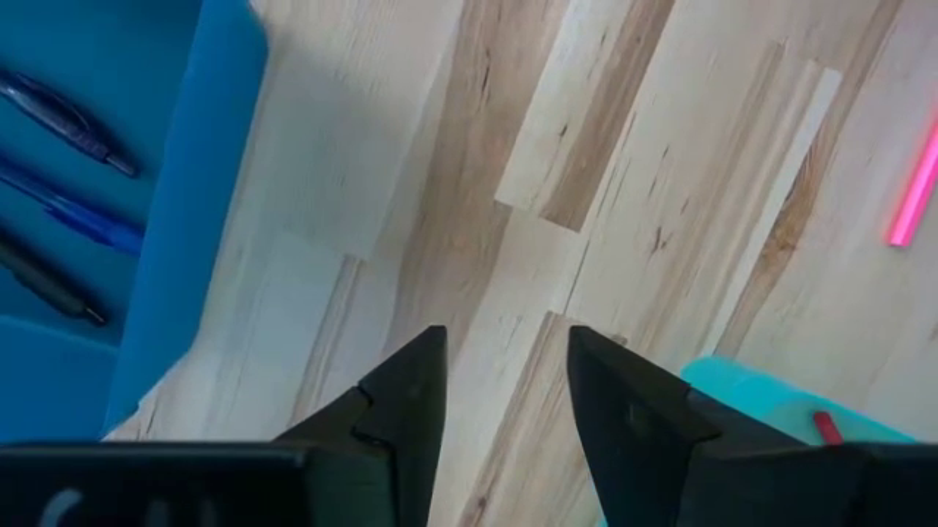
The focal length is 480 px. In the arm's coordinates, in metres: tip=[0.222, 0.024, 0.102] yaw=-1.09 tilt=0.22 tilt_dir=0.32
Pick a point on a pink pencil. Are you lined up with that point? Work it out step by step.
Pink pencil: at (897, 233)
Spot straight below the gripper: (485, 276)
Error right in the picture ≈ 0.206 m
Error up in the picture ≈ 0.020 m
Picture right, in the arm's axes = (cos(yaw), sin(yaw)) = (cos(-1.09), sin(-1.09)) = (0.462, -0.887)
Picture up, in the arm's axes = (-sin(yaw), cos(yaw)) = (0.887, 0.462)
Move = error right × picture right + error up × picture up = 0.206 × (0.462, -0.887) + 0.020 × (0.887, 0.462) = (0.113, -0.173) m
New position = tip + move = (0.222, 0.024) + (0.113, -0.173) = (0.335, -0.149) m
Length of the move = √(0.113² + (-0.173)²) = 0.207 m
Lined up (within 0.02 m)? 0.207 ≥ 0.02, so no
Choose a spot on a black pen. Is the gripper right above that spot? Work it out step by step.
Black pen: at (37, 277)
Spot straight below the gripper: (485, 276)
Error right in the picture ≈ -0.201 m
Error up in the picture ≈ 0.002 m
Picture right, in the arm's axes = (cos(yaw), sin(yaw)) = (cos(-1.09), sin(-1.09)) = (0.462, -0.887)
Picture up, in the arm's axes = (-sin(yaw), cos(yaw)) = (0.887, 0.462)
Move = error right × picture right + error up × picture up = -0.201 × (0.462, -0.887) + 0.002 × (0.887, 0.462) = (-0.091, 0.179) m
New position = tip + move = (0.222, 0.024) + (-0.091, 0.179) = (0.131, 0.203) m
Length of the move = √((-0.091)² + 0.179²) = 0.201 m
Lined up (within 0.02 m)? 0.201 ≥ 0.02, so no
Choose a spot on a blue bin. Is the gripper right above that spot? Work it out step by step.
Blue bin: at (154, 60)
Spot straight below the gripper: (485, 276)
Error right in the picture ≈ -0.145 m
Error up in the picture ≈ 0.097 m
Picture right, in the arm's axes = (cos(yaw), sin(yaw)) = (cos(-1.09), sin(-1.09)) = (0.462, -0.887)
Picture up, in the arm's axes = (-sin(yaw), cos(yaw)) = (0.887, 0.462)
Move = error right × picture right + error up × picture up = -0.145 × (0.462, -0.887) + 0.097 × (0.887, 0.462) = (0.019, 0.173) m
New position = tip + move = (0.222, 0.024) + (0.019, 0.173) = (0.241, 0.197) m
Length of the move = √(0.019² + 0.173²) = 0.174 m
Lined up (within 0.02 m)? 0.174 ≥ 0.02, so no
